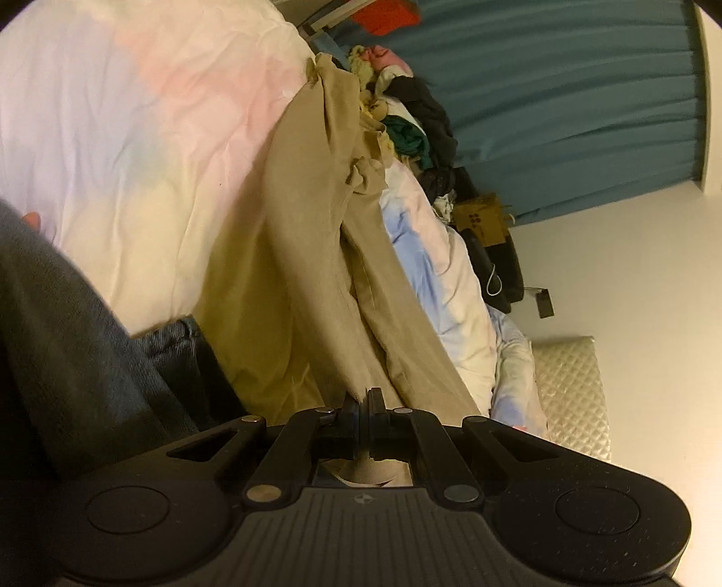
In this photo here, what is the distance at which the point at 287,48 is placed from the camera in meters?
0.419

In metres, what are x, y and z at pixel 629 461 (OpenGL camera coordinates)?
(1.293, -0.733, -1.128)

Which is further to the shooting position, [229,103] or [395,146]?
[395,146]

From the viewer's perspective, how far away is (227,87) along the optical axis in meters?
0.306

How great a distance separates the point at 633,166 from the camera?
1.480 metres

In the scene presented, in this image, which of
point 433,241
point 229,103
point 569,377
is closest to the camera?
point 229,103

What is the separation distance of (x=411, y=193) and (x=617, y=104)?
1.610 metres

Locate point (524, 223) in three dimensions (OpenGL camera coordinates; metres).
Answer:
(1.110, 0.614, -2.105)

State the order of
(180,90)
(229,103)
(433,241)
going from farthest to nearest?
(433,241), (229,103), (180,90)

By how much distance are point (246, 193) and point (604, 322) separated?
1892 mm

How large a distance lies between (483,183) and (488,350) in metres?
1.279

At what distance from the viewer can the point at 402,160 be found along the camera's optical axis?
1.338 metres

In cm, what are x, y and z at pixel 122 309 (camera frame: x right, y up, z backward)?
(-17.2, 0.2, -19.1)

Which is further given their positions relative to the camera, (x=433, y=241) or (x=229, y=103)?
(x=433, y=241)

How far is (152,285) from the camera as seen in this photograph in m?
0.215

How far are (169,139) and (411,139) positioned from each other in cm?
116.8

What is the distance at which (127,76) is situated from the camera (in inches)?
7.56

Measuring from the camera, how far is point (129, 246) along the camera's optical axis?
20.1cm

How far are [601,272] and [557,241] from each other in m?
0.381

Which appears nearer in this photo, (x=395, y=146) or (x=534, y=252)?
(x=395, y=146)

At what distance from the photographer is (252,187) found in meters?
0.323

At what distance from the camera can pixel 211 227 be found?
0.272 metres

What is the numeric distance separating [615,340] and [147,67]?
6.669 ft
